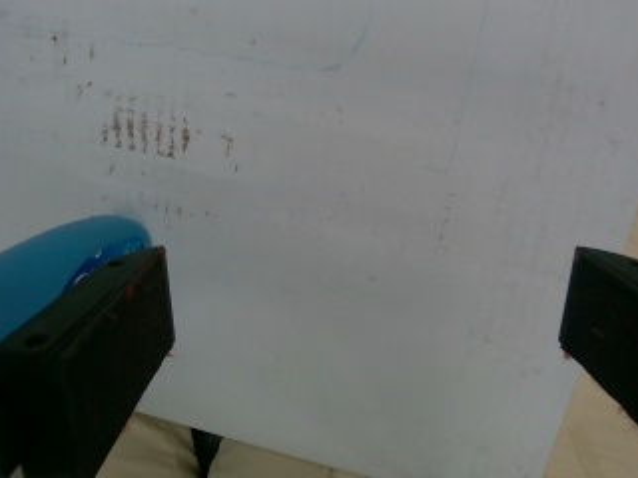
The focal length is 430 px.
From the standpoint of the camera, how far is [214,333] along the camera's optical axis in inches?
14.35

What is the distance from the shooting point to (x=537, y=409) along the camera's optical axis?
1.078 ft

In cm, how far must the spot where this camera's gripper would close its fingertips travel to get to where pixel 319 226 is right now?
21.9

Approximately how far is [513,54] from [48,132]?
0.360 m

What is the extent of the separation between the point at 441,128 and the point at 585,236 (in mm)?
125

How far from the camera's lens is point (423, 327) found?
331 millimetres

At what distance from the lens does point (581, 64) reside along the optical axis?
0.279 metres

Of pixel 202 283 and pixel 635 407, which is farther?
pixel 202 283

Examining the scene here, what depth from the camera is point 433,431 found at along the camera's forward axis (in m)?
0.347

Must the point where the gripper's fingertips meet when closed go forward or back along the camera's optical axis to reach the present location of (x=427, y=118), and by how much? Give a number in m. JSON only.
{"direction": "forward", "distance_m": 0.190}

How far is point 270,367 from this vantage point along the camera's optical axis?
1.185 feet

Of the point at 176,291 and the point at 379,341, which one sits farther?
the point at 176,291

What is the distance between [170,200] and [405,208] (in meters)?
0.185

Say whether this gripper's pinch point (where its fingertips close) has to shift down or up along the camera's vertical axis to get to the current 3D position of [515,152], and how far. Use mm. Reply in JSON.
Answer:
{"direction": "up", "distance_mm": 66}

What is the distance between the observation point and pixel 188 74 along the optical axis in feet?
1.072

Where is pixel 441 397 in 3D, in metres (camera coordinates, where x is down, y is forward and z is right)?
(0.125, 0.340, 0.097)

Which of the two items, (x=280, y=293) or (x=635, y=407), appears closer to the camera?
(x=635, y=407)

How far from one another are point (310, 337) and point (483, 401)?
14.4 cm

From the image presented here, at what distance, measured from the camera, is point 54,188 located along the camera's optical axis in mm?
365

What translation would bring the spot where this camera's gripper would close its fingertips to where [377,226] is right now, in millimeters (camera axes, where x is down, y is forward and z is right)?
(-16, 211, 34)

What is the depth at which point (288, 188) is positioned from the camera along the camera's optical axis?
0.330 m

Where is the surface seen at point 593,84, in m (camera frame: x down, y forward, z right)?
(-0.101, 0.280, 0.180)

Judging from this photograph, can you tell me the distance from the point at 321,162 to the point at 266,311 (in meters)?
0.128

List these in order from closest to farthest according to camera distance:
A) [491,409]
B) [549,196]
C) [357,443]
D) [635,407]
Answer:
[635,407] < [549,196] < [491,409] < [357,443]

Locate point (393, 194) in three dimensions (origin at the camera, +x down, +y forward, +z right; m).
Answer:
(-0.033, 0.316, 0.055)

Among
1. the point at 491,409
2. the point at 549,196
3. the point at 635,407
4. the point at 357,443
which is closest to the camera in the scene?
the point at 635,407

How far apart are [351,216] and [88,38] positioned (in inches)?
9.65
